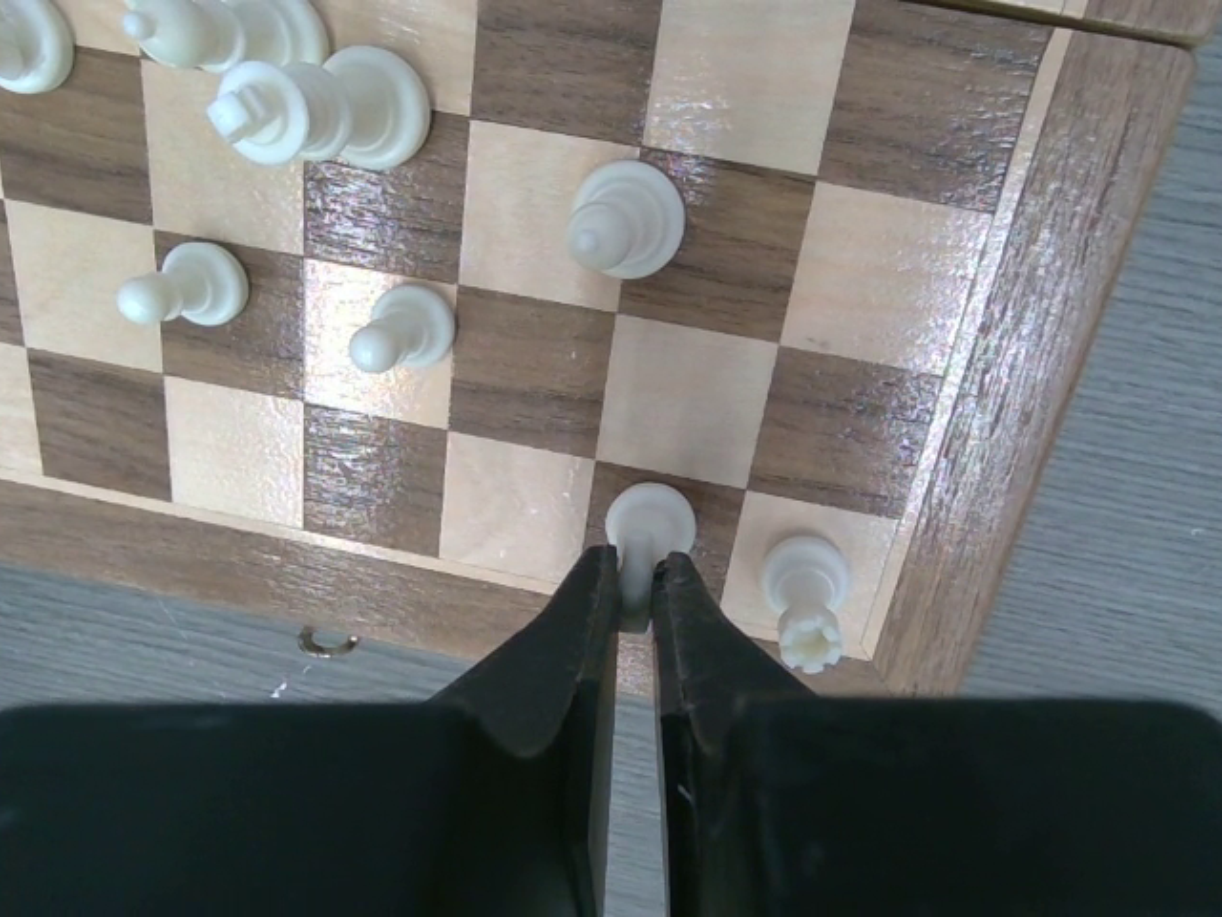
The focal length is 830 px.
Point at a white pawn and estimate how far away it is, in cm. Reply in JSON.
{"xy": [195, 291], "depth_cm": 15.2}
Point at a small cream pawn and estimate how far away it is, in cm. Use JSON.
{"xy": [407, 335], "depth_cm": 14.8}
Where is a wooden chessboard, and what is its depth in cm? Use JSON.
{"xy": [909, 151], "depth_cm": 13.8}
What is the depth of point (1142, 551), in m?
0.185
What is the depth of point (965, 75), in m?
0.132
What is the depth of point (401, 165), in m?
0.148
